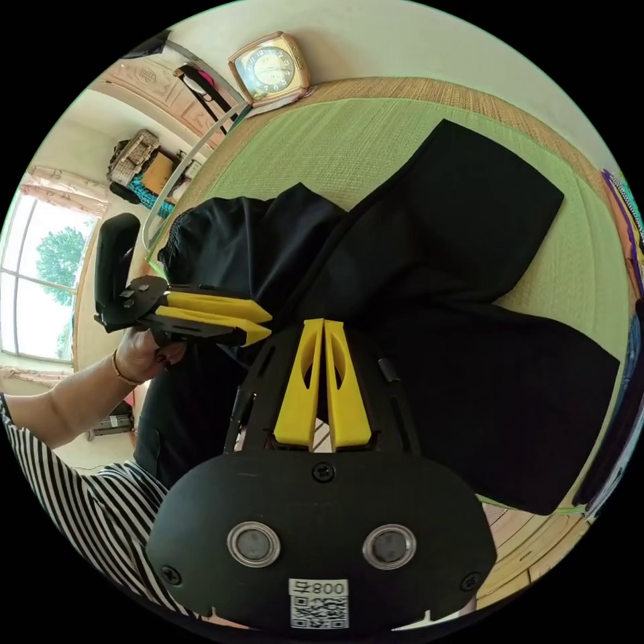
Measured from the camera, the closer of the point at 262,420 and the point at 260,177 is the point at 262,420.
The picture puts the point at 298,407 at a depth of 68 millimetres.
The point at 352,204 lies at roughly 237 millimetres from the camera.
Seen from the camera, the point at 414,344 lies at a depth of 183 millimetres.
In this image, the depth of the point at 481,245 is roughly 162 millimetres.
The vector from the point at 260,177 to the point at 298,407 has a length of 473 millimetres.
